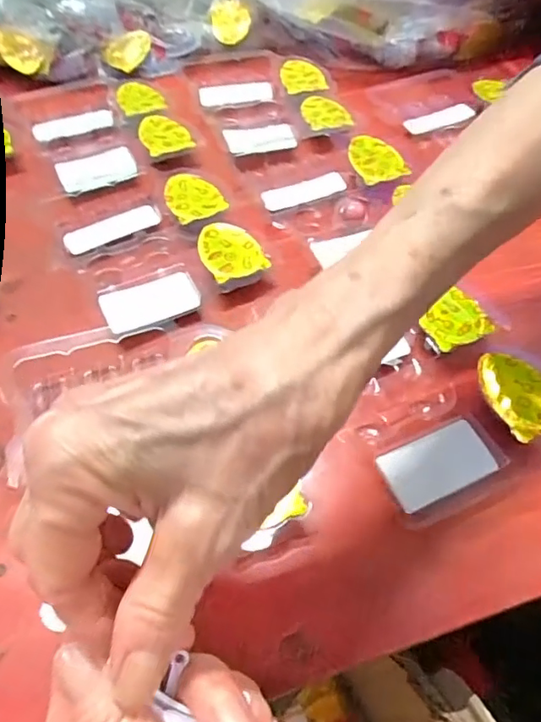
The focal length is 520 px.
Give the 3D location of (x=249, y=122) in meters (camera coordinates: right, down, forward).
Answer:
(-0.018, -0.204, 0.448)

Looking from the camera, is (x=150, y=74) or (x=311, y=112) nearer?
(x=311, y=112)

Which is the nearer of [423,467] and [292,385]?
[292,385]

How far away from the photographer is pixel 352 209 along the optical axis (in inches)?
14.66

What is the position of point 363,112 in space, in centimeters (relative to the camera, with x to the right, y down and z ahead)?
(8.2, -21.7, 45.9)

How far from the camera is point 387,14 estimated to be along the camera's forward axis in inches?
19.41

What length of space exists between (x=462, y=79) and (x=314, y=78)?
141 millimetres

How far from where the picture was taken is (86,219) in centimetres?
39.8

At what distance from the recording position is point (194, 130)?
43.7cm

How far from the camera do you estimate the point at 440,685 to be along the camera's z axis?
0.27 metres

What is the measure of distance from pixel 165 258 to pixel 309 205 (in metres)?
0.11

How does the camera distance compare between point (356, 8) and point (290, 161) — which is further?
point (356, 8)

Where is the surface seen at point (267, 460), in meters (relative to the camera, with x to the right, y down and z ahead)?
(-0.001, 0.026, 0.135)

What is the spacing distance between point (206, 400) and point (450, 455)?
16.6 centimetres

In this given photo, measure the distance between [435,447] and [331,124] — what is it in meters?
0.30

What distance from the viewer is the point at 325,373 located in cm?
14.1

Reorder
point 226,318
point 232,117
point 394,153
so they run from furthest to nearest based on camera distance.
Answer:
point 232,117
point 394,153
point 226,318

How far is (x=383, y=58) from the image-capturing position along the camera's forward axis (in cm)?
51.2

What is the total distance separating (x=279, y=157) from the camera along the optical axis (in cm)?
42.7

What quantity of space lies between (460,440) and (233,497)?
6.58 inches

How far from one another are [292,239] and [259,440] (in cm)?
26.4

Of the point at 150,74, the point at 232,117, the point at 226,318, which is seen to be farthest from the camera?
the point at 150,74

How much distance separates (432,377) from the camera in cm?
30.5
